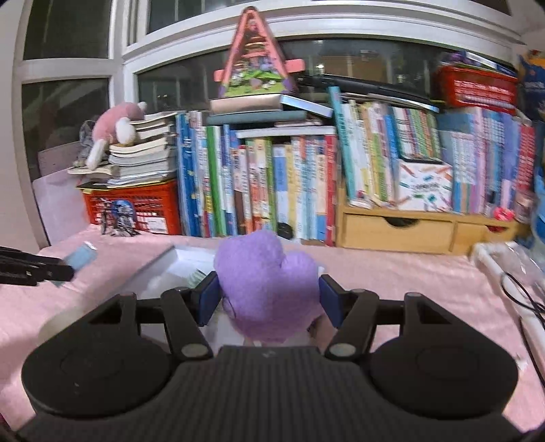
Is pixel (419, 208) nearer the camera than pixel (309, 90) is?
Answer: yep
Is pixel (217, 192) nearer the camera than pixel (351, 232) is?
Answer: nope
Is pixel (243, 131) nearer the camera than pixel (72, 313) is?
Answer: nope
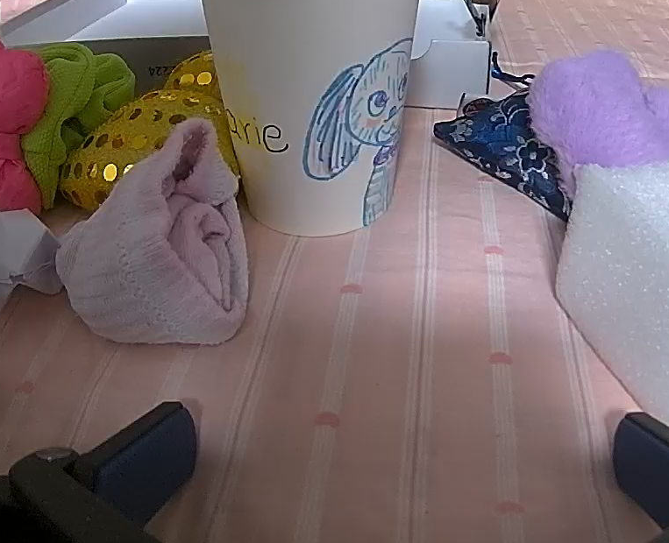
Is pixel (483, 528) nearer the camera than pixel (336, 397) is?
Answer: yep
Is pixel (584, 240) nearer the camera than pixel (648, 448) is?
Answer: nope
Is pixel (536, 437) nearer the camera than pixel (109, 126) is?
Answer: yep
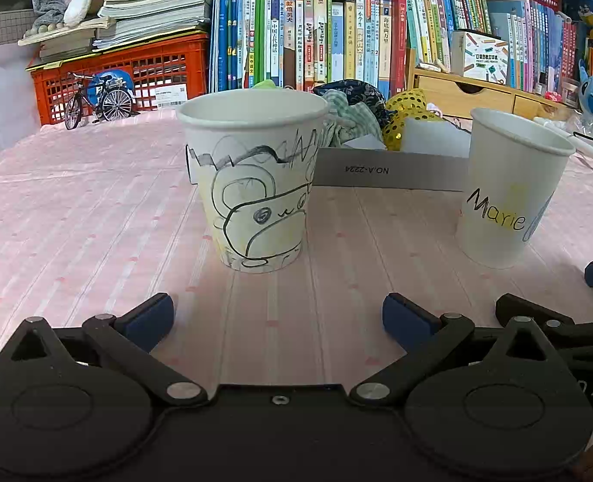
Is pixel (196, 472) nearer the camera than pixel (431, 2) is?
Answer: yep
Is pixel (525, 77) nearer the camera than pixel (23, 136) is?
Answer: nope
